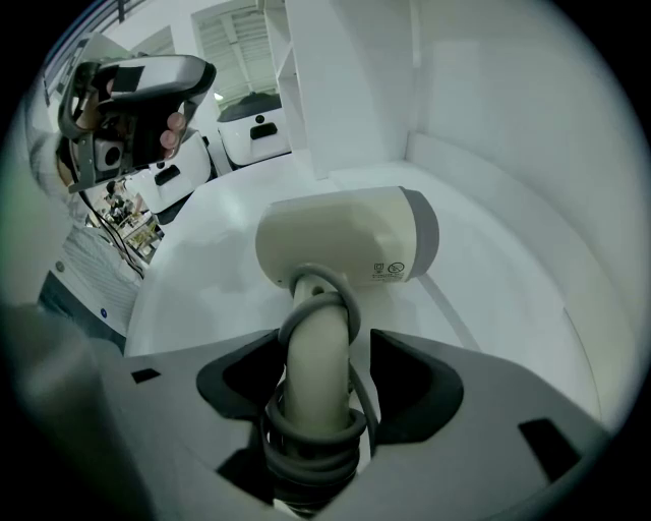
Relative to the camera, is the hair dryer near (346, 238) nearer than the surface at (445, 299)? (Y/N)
Y
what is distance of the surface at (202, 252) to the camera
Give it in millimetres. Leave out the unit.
191
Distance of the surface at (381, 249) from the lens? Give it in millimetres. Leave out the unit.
92
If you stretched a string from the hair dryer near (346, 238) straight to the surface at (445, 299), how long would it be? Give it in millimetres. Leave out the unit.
110
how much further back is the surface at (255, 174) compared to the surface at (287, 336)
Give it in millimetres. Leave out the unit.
289
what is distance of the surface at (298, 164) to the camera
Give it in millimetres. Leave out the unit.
370
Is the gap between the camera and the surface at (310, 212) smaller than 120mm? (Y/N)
Y
